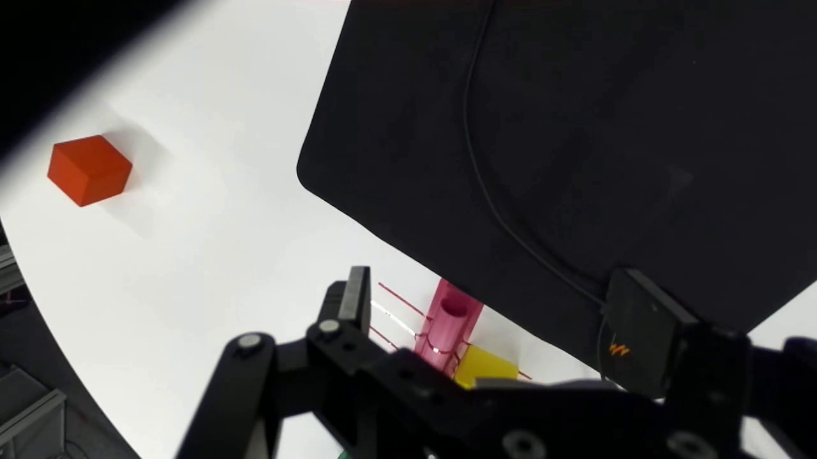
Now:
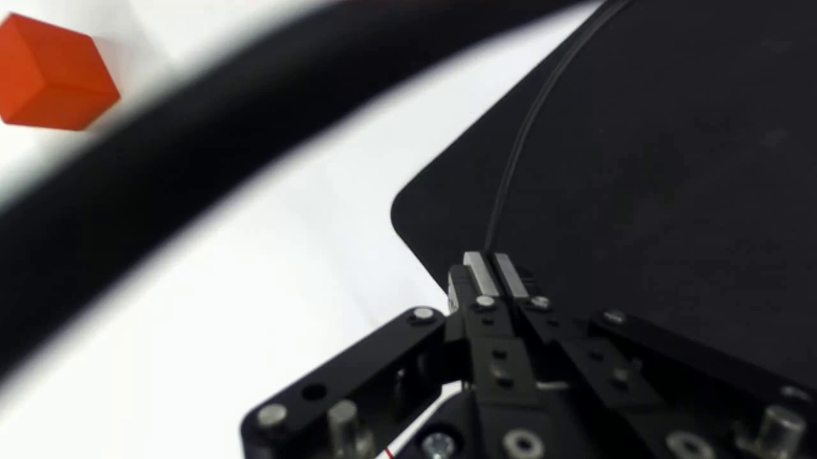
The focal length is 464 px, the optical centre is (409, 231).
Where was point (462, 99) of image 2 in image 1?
[305, 89]
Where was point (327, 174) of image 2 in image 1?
[257, 165]
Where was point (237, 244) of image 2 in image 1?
[231, 227]
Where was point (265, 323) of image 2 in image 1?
[269, 269]
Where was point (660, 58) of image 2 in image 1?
[395, 22]
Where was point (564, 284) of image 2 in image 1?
[408, 184]
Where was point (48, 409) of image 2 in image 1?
[185, 366]
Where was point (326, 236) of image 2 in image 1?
[275, 203]
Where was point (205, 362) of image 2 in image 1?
[250, 305]
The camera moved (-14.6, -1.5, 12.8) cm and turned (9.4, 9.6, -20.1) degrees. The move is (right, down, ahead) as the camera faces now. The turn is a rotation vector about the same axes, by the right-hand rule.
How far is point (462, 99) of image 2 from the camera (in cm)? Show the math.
Same point in image 1: (305, 89)
Lens distortion: small
Without the rotation = (305, 89) rotated by (-9.4, -9.6, 20.1) degrees = (271, 123)
Disparity in x = 271 - 462 = -191 px
Pixels from centre = 271 - 409 = -138 px
Depth = (focal length * move right - pixels from centre * move ahead) / disparity = (464 * (-14.6) - (-138) * 12.8) / (-191) = (-6774.4 - (-1766.4)) / (-191) = -5008 / (-191) = 26.2 cm
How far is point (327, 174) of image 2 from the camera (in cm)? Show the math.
Same point in image 1: (257, 165)
Lens distortion: small
Without the rotation = (257, 165) rotated by (-9.4, -9.6, 20.1) degrees = (192, 174)
Disparity in x = 192 - 327 = -135 px
Pixels from centre = 192 - 409 = -217 px
Depth = (focal length * move right - pixels from centre * move ahead) / disparity = (464 * (-14.6) - (-217) * 12.8) / (-135) = (-6774.4 - (-2777.6)) / (-135) = -3996.8 / (-135) = 29.6 cm
